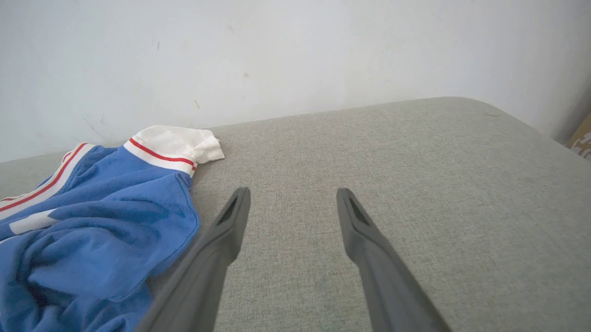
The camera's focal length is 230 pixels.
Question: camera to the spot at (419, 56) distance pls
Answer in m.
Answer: approximately 0.47 m

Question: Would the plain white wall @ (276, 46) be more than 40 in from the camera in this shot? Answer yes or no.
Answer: no

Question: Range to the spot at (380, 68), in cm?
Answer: approximately 49 cm

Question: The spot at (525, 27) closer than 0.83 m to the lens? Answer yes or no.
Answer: yes

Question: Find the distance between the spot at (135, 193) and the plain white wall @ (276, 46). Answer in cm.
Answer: approximately 37 cm

